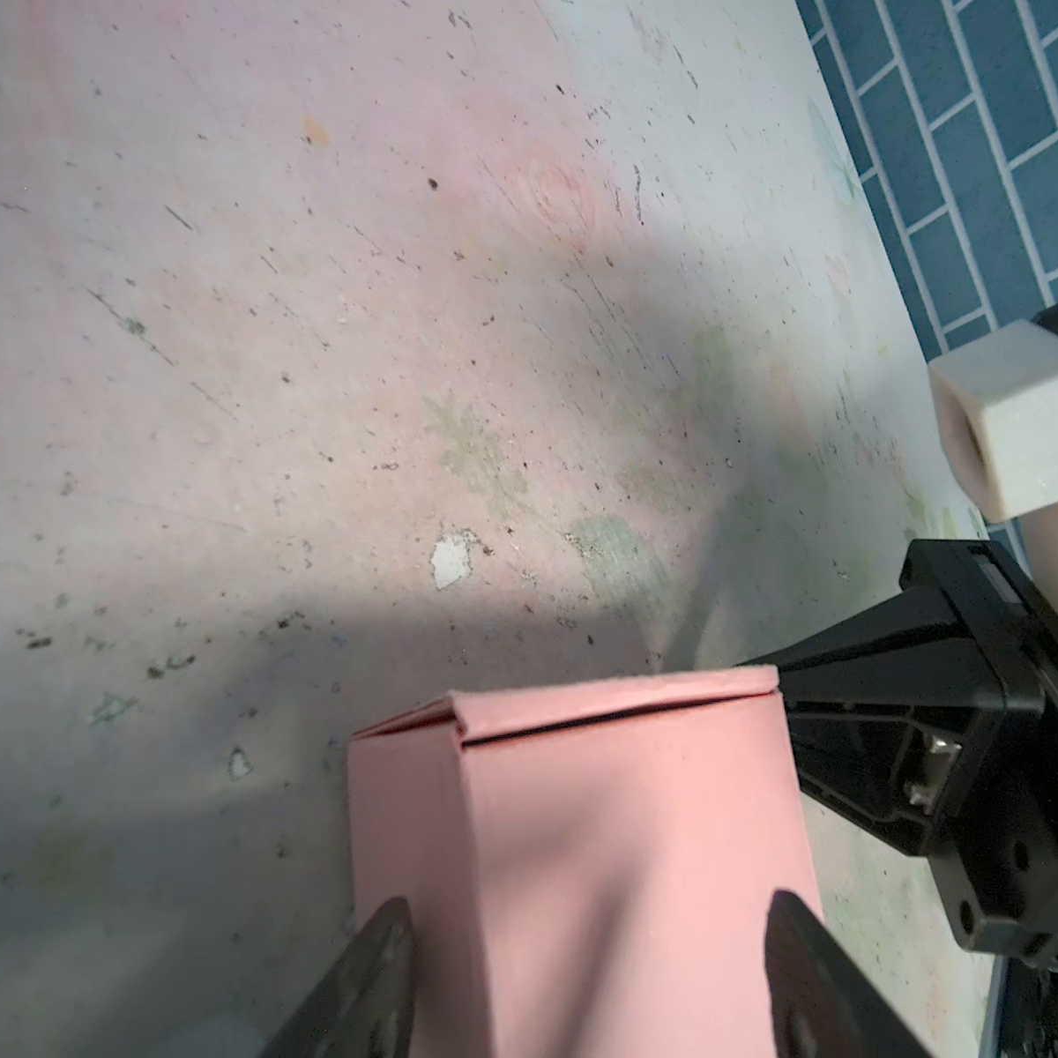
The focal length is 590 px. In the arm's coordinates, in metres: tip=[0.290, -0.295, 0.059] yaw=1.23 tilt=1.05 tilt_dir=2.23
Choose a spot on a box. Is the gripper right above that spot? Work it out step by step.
Box: at (584, 824)
Going straight down, the gripper lands at: (565, 920)
Error right in the image ≈ 0.005 m
Error up in the image ≈ 0.013 m
Image right, in the arm's axes = (cos(yaw), sin(yaw)) = (cos(1.23), sin(1.23)) = (0.334, 0.942)
Image up, in the arm's axes = (-sin(yaw), cos(yaw)) = (-0.942, 0.334)
Move = error right × image right + error up × image up = 0.005 × (0.334, 0.942) + 0.013 × (-0.942, 0.334) = (-0.011, 0.009) m
Goal = tip + move = (0.290, -0.295) + (-0.011, 0.009) = (0.279, -0.286) m
Distance to move = √((-0.011)² + 0.009²) = 0.014 m
Lined up (within 0.02 m)? 0.014 < 0.02, so yes
